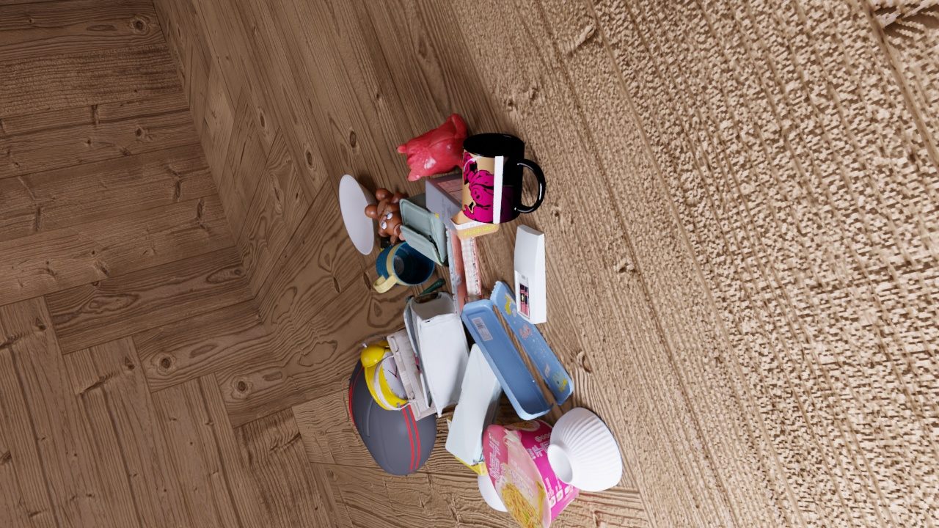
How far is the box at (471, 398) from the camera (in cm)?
111.9
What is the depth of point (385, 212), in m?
1.228
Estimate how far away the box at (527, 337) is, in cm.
100.7
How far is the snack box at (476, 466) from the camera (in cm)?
122.5
